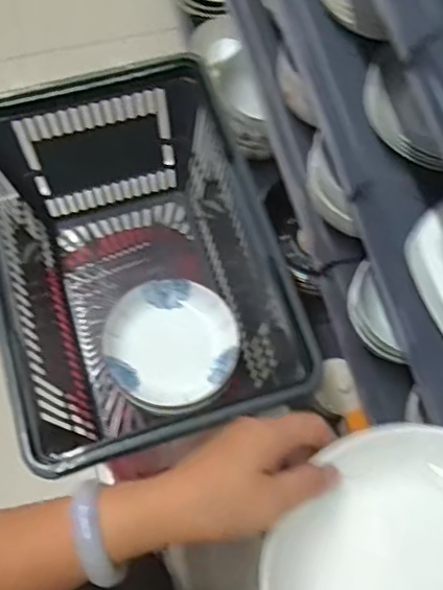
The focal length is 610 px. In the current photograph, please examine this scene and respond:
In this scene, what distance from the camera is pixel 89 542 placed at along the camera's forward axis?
326 mm

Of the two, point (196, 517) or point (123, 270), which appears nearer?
point (196, 517)

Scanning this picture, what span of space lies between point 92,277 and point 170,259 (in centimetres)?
12.2

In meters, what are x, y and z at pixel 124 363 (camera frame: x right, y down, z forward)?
(-0.124, 0.089, 0.781)

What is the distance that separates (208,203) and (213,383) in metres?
0.270

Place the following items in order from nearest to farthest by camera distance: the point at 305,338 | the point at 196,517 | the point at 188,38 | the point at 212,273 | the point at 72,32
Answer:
the point at 196,517 < the point at 305,338 < the point at 212,273 < the point at 188,38 < the point at 72,32

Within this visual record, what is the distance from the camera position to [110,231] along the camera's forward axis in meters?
0.958

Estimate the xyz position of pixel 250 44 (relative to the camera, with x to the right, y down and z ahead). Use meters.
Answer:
(0.051, -0.446, 1.085)

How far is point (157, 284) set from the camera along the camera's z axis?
81.8 cm

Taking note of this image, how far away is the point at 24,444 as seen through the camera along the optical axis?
0.611 m

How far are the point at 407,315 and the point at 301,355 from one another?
0.485 feet

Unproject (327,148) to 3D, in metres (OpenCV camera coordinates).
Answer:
(0.144, -0.198, 0.822)

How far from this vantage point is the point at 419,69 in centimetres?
53.4

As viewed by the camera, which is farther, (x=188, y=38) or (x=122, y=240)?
(x=188, y=38)

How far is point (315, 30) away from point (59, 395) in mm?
582

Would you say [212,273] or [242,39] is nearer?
[212,273]

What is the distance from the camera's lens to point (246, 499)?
33.2 cm

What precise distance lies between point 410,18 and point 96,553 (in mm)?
491

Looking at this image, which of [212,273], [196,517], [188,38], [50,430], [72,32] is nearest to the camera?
[196,517]

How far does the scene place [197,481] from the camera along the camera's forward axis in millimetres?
334

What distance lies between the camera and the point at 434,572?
0.366 meters

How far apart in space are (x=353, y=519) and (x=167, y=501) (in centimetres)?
12.4

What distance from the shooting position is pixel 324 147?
0.844m
